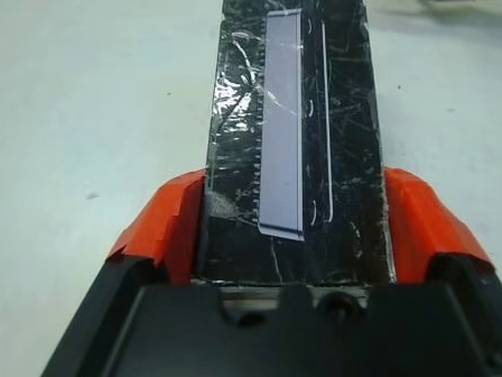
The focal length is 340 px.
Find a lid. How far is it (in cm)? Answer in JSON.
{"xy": [290, 141], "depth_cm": 11.5}
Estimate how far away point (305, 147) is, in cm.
11.4
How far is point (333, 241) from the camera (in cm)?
10.2
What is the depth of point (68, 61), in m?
0.175
